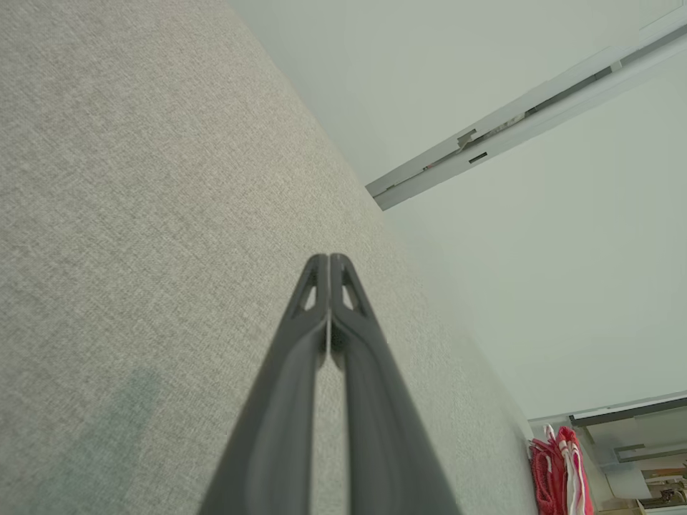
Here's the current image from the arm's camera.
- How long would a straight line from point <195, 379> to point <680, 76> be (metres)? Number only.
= 0.781
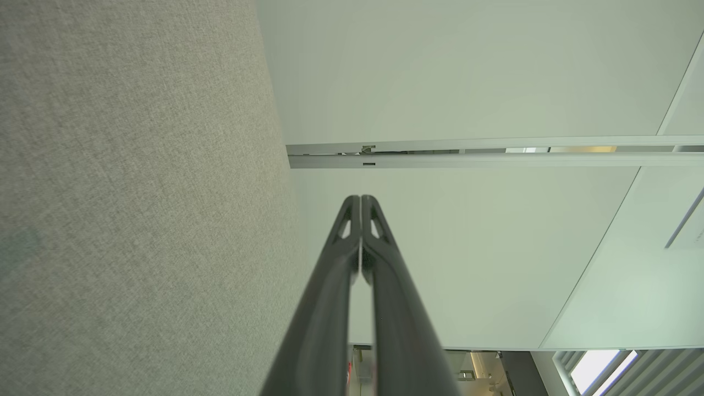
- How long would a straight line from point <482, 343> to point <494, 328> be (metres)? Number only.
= 0.104
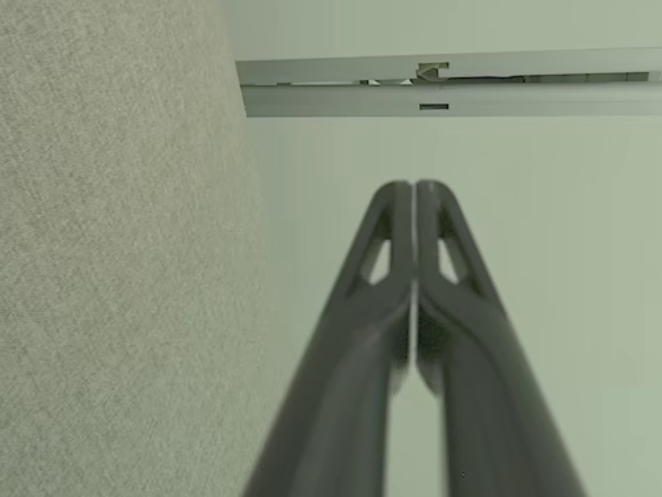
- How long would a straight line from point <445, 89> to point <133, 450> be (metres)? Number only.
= 0.511
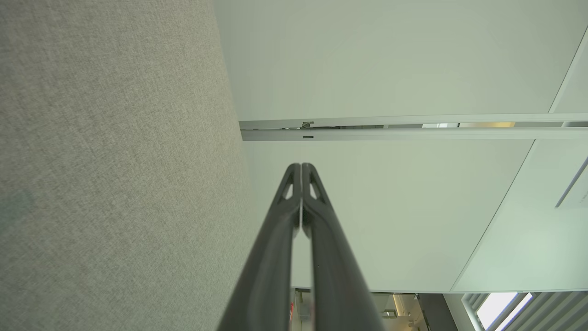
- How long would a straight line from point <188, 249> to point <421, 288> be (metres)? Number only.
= 1.175
